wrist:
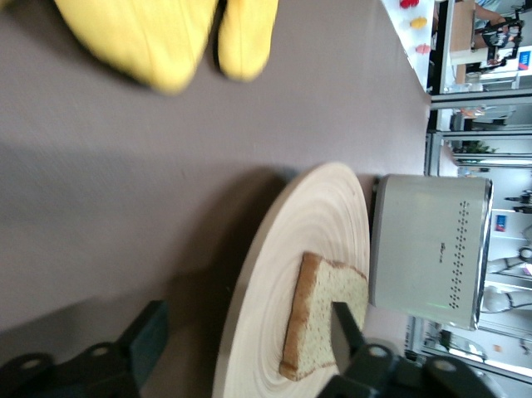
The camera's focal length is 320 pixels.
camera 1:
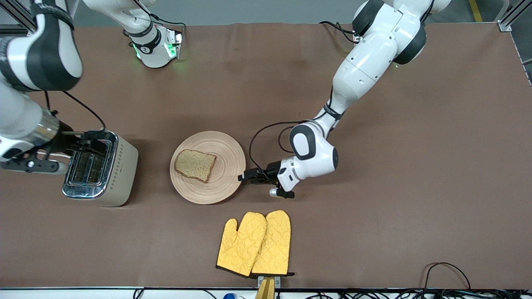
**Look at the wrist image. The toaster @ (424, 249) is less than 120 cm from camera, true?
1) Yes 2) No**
1) Yes

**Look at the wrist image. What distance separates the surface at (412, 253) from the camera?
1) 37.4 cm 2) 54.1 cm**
2) 54.1 cm

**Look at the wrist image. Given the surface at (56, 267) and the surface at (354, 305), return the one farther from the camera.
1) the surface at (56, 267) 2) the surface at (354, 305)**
2) the surface at (354, 305)

